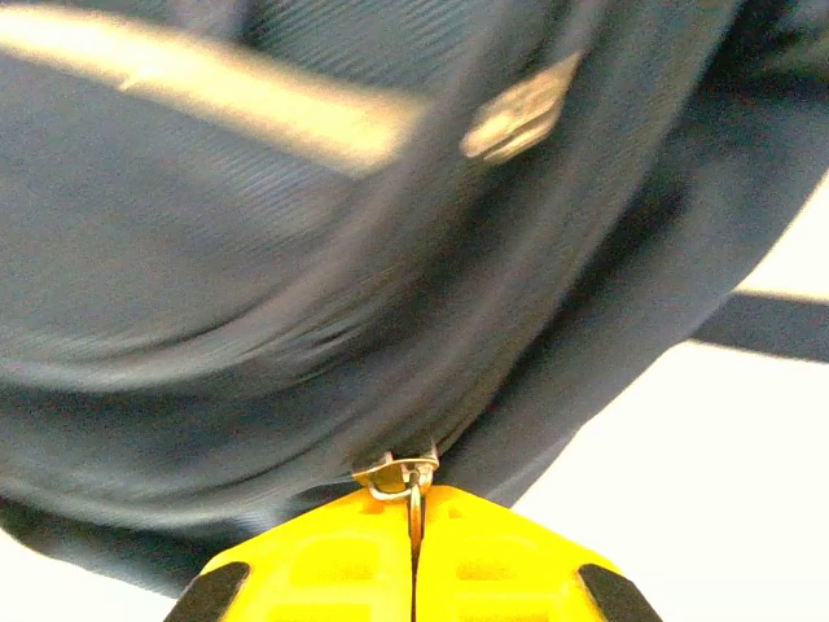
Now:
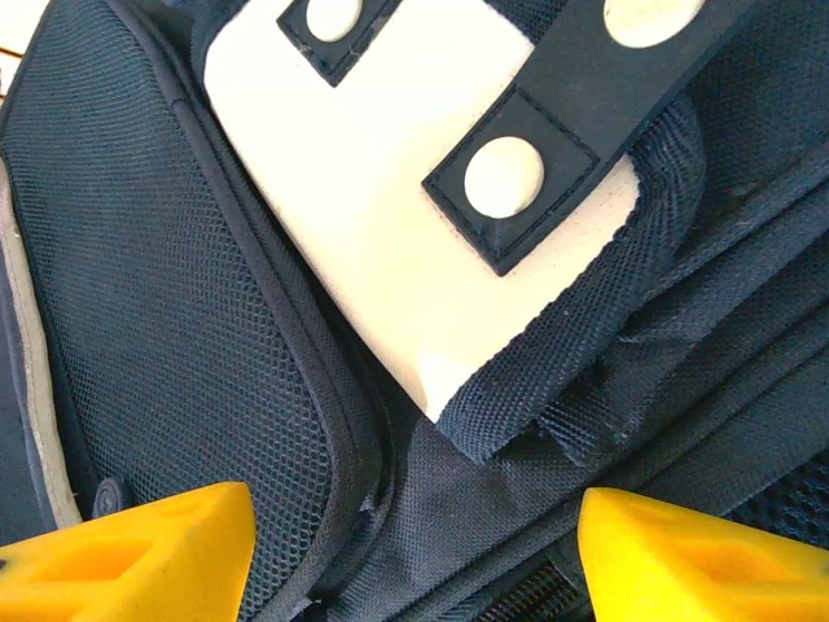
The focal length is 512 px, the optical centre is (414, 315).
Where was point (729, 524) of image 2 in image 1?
on the gripper
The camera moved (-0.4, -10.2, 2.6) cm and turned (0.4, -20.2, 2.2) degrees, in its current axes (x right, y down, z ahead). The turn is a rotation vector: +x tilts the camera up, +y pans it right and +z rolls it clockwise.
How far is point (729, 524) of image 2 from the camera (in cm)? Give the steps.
In image 1: it moves with the camera, so can't triangulate
Depth by eye: about 7.4 cm
